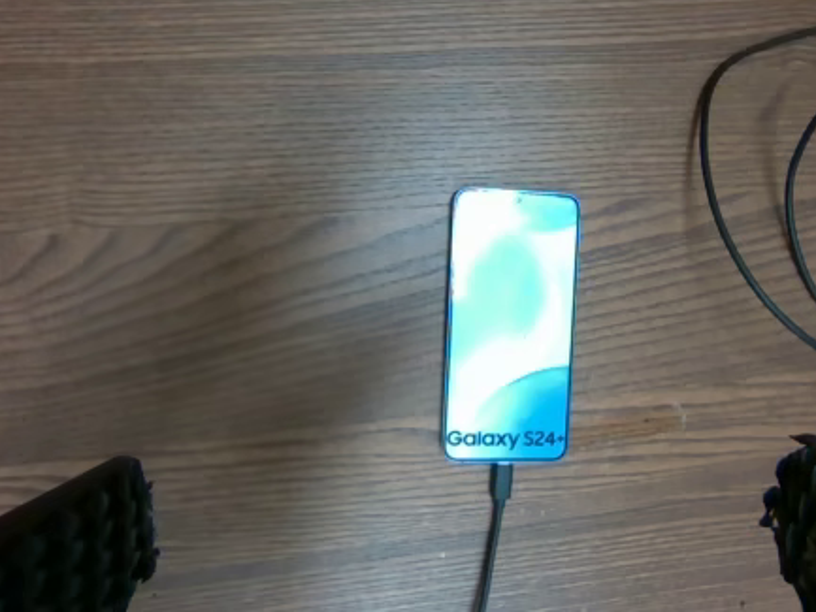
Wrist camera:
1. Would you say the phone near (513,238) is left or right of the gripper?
I'd say right.
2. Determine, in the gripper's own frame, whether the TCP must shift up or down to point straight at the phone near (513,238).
It's down.
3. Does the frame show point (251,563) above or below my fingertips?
In the frame, point (251,563) is below the fingertips.
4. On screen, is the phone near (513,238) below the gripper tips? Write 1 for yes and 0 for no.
0.
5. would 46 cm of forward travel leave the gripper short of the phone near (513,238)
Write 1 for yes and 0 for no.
0
